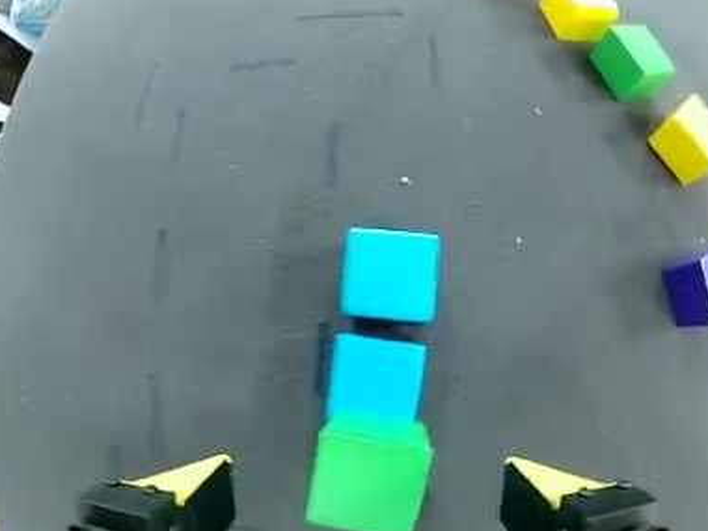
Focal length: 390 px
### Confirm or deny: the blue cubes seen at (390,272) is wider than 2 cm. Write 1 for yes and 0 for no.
1

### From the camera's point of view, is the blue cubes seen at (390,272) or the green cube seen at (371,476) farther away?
the blue cubes

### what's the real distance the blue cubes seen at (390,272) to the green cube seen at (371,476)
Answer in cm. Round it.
about 6 cm

